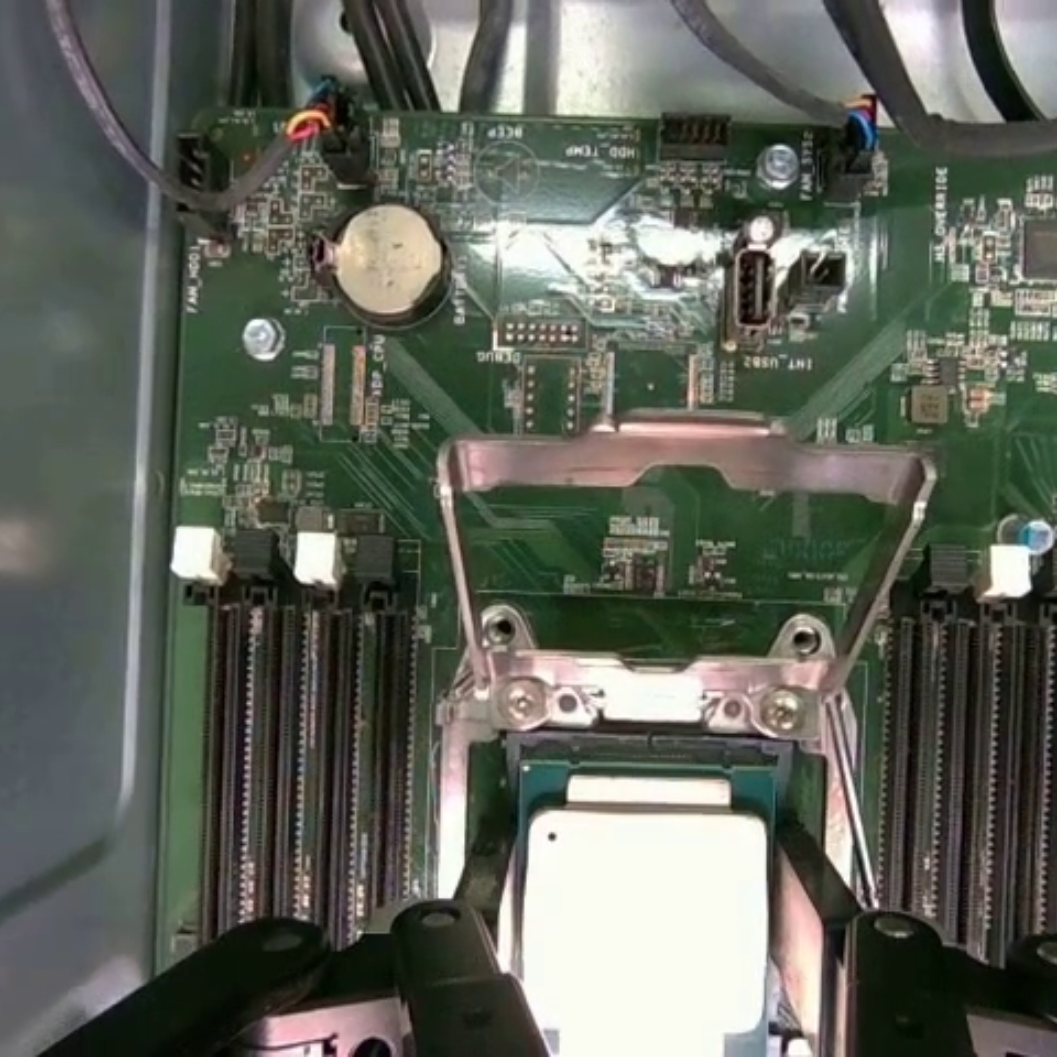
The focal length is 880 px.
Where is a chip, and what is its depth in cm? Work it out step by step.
Position in the image: (1053, 243)
Edge pixels: (1052, 219), (1052, 280)
Size in the image = 280 − 219 = 61 px
True size ≈ 1.2 cm
Depth = focal length × true size ÷ size in the image = 880 × 1.2 ÷ 61 = 17.3 cm
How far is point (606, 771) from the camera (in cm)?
15.4
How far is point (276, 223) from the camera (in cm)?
16.3
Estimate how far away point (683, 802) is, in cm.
15.3
